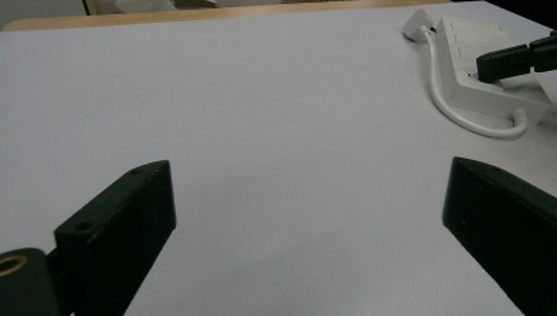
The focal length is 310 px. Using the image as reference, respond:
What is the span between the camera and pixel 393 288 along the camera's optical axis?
6.71 inches

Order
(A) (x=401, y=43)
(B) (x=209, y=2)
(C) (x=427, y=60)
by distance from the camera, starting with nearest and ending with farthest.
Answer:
(C) (x=427, y=60), (A) (x=401, y=43), (B) (x=209, y=2)

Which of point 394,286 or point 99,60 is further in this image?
point 99,60

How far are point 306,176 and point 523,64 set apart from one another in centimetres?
23.1

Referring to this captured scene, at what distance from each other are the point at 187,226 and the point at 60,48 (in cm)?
27.6

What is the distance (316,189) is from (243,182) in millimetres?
52

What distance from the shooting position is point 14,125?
23.5 centimetres

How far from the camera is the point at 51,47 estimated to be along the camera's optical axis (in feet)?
1.07

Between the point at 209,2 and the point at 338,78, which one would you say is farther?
the point at 209,2

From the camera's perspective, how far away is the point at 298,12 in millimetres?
467

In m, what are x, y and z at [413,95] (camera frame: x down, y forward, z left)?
(-0.065, 0.321, -0.141)

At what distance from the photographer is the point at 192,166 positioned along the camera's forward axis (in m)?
0.22

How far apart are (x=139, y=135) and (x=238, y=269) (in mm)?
137

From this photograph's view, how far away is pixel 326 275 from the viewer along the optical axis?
0.17m

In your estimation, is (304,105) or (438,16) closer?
(304,105)

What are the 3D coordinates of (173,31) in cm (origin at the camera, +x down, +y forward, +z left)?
(-15.6, 37.8, 13.0)

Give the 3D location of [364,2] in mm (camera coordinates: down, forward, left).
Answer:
(-304, 595, -169)

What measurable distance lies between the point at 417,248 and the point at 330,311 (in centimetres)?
7.0

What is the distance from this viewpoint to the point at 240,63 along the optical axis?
33.7 cm

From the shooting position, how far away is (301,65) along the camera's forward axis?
34.4cm

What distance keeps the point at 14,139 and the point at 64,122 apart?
0.03 metres

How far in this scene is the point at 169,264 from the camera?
0.17m

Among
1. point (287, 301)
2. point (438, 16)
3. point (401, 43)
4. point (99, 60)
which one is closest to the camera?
point (287, 301)
